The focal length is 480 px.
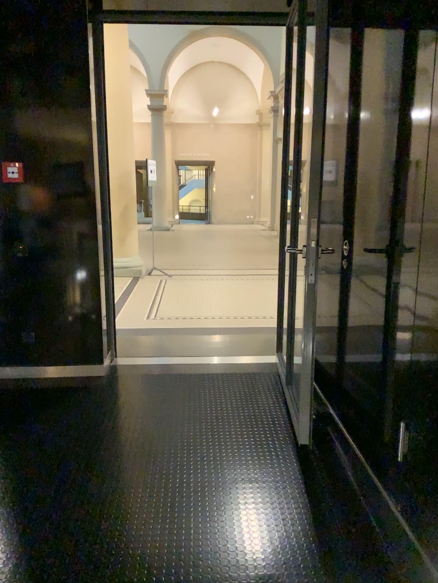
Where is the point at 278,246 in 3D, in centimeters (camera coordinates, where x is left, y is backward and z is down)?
(-39, -310, -25)

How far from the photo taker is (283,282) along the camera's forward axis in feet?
10.2

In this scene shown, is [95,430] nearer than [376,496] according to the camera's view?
No

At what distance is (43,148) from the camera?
10.7ft

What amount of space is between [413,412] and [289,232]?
150 cm

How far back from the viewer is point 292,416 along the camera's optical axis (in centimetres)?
280

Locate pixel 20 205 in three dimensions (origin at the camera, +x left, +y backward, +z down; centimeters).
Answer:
(136, -333, -55)

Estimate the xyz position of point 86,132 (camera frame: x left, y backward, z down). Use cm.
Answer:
(88, -326, -103)

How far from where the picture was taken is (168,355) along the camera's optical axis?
407 cm

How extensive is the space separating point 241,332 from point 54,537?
110 inches

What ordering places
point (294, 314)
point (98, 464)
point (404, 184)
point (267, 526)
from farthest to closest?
1. point (294, 314)
2. point (98, 464)
3. point (404, 184)
4. point (267, 526)

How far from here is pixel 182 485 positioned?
2.38m

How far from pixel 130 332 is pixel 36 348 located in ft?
3.74

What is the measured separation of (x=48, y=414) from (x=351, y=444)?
1822 millimetres

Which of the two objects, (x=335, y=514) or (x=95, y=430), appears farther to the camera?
(x=95, y=430)

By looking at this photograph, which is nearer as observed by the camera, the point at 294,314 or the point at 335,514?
the point at 335,514

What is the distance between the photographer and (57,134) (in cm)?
326

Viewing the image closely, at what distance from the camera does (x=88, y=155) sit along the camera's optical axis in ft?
10.8

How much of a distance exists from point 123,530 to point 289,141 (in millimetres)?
2261

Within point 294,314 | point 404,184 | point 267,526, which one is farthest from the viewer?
point 294,314

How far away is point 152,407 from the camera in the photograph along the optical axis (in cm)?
315

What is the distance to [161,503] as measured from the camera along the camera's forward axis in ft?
7.40

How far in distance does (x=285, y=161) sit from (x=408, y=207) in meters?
0.88
